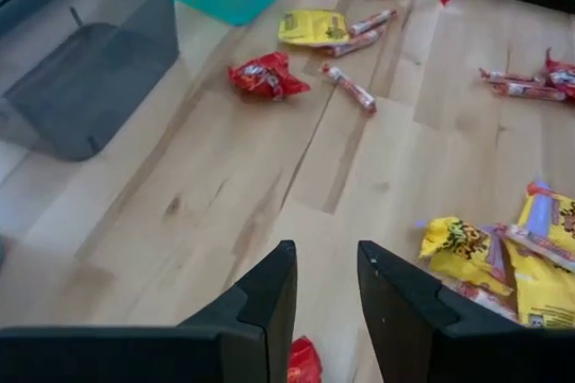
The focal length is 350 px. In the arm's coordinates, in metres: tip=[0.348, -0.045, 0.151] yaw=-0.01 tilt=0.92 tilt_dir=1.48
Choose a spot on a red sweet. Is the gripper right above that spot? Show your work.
Red sweet: at (304, 360)
Where the gripper would land: (287, 341)
Offset right in the picture ≈ 0.009 m
Offset up in the picture ≈ -0.014 m
Picture right, in the arm's axes = (cos(yaw), sin(yaw)) = (cos(-0.01), sin(-0.01)) = (1.000, -0.010)
Picture up, in the arm's axes = (-sin(yaw), cos(yaw)) = (0.010, 1.000)
Move = offset right × picture right + offset up × picture up = 0.009 × (1.000, -0.010) + (-0.014) × (0.010, 1.000) = (0.009, -0.014) m
Goal = tip + move = (0.348, -0.045) + (0.009, -0.014) = (0.357, -0.059) m
Distance to move = √(0.009² + (-0.014)²) = 0.017 m
Lined up (within 0.02 m)? 0.017 < 0.02, so yes
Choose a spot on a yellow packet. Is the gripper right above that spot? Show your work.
Yellow packet: at (314, 27)
Where the gripper would land: (287, 341)
Offset right in the picture ≈ 0.024 m
Offset up in the picture ≈ 0.339 m
Picture right, in the arm's axes = (cos(yaw), sin(yaw)) = (cos(-0.01), sin(-0.01)) = (1.000, -0.010)
Picture up, in the arm's axes = (-sin(yaw), cos(yaw)) = (0.010, 1.000)
Move = offset right × picture right + offset up × picture up = 0.024 × (1.000, -0.010) + 0.339 × (0.010, 1.000) = (0.027, 0.339) m
Goal = tip + move = (0.348, -0.045) + (0.027, 0.339) = (0.375, 0.294) m
Distance to move = √(0.027² + 0.339²) = 0.340 m
Lined up (within 0.02 m)? 0.340 ≥ 0.02, so no
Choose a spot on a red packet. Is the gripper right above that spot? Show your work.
Red packet: at (264, 77)
Where the gripper would land: (287, 341)
Offset right in the picture ≈ -0.029 m
Offset up in the picture ≈ 0.236 m
Picture right, in the arm's axes = (cos(yaw), sin(yaw)) = (cos(-0.01), sin(-0.01)) = (1.000, -0.010)
Picture up, in the arm's axes = (-sin(yaw), cos(yaw)) = (0.010, 1.000)
Move = offset right × picture right + offset up × picture up = -0.029 × (1.000, -0.010) + 0.236 × (0.010, 1.000) = (-0.027, 0.236) m
Goal = tip + move = (0.348, -0.045) + (-0.027, 0.236) = (0.321, 0.191) m
Distance to move = √((-0.027)² + 0.236²) = 0.238 m
Lined up (within 0.02 m)? 0.238 ≥ 0.02, so no
